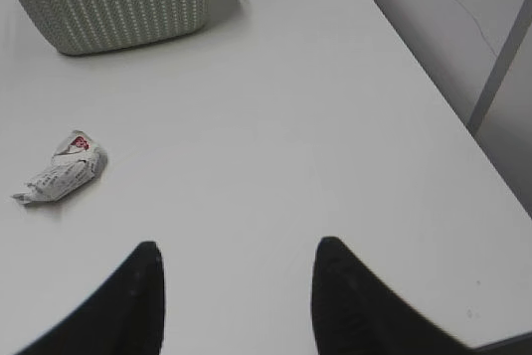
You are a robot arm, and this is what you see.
So is the waste paper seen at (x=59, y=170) left of the fingers, or right of them?
Answer: left
Is the basket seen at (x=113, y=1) less than 20cm from where the fingers end? Yes or no?
Answer: no
What's the z-distance of the waste paper from the camera? Give it in cm. Just the number.
Answer: 38.2
